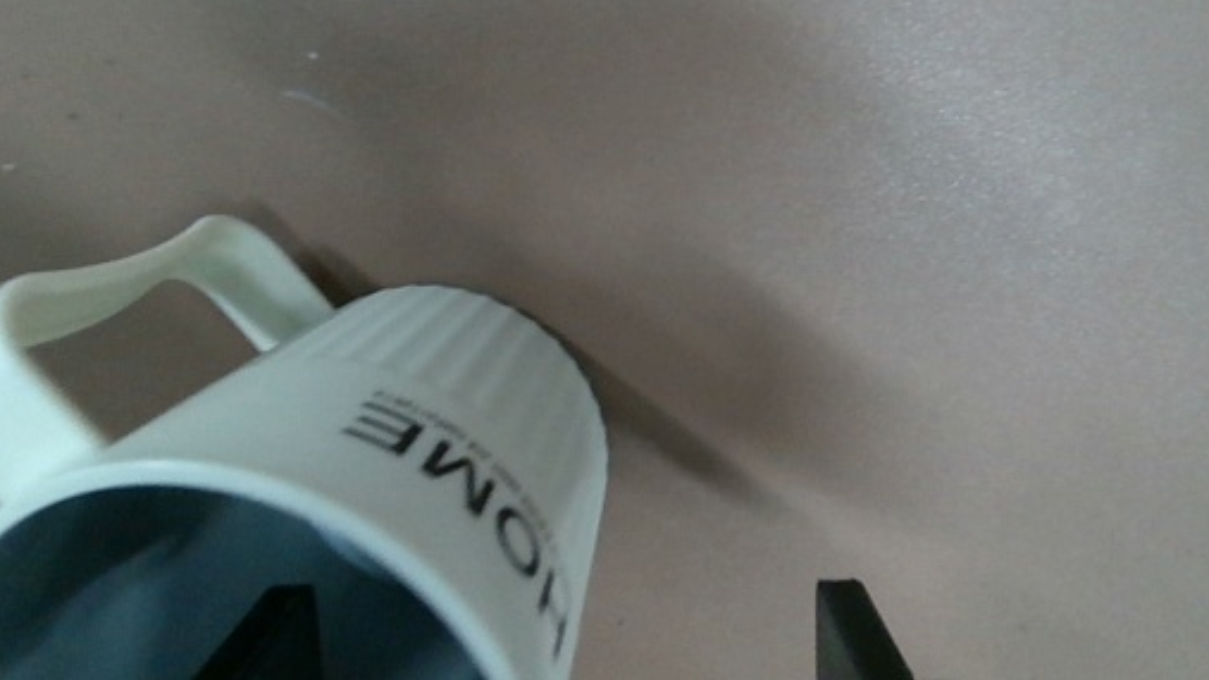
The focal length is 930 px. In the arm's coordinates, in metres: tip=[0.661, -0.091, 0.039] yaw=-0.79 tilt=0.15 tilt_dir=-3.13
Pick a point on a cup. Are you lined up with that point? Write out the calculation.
Cup: at (342, 504)
Where the gripper would land: (570, 602)
Error right in the image ≈ -0.019 m
Error up in the image ≈ 0.044 m
Image right, in the arm's axes = (cos(yaw), sin(yaw)) = (cos(-0.79), sin(-0.79)) = (0.704, -0.710)
Image up, in the arm's axes = (-sin(yaw), cos(yaw)) = (0.710, 0.704)
Move = error right × image right + error up × image up = -0.019 × (0.704, -0.710) + 0.044 × (0.710, 0.704) = (0.018, 0.044) m
Target = tip + move = (0.661, -0.091) + (0.018, 0.044) = (0.679, -0.047) m
Length of the move = √(0.018² + 0.044²) = 0.048 m
Lined up (within 0.02 m)? 0.048 ≥ 0.02, so no
